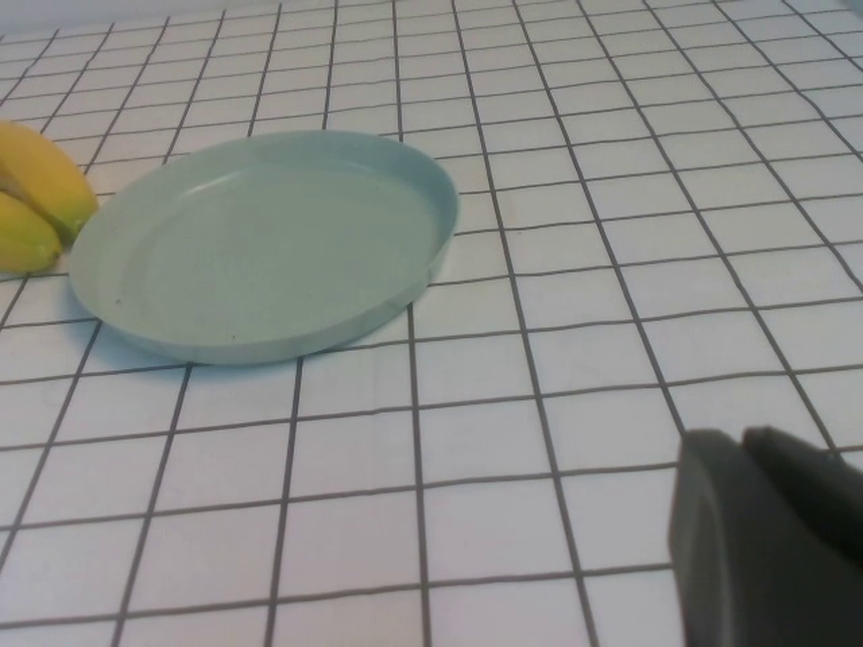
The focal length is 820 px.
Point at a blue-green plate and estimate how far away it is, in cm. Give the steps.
Pixel: (263, 243)
Opposite edges: (70, 286), (457, 213)
Size in pixels = √((457 - 70)² + (286 - 213)²) = 394 px
True size ≈ 19.5 cm
Distance from the camera = focal length × true size / size in pixels = 820 × 19.5 / 394 = 40.6 cm
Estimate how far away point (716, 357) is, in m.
0.35
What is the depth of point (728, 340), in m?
0.36
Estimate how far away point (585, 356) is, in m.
0.36
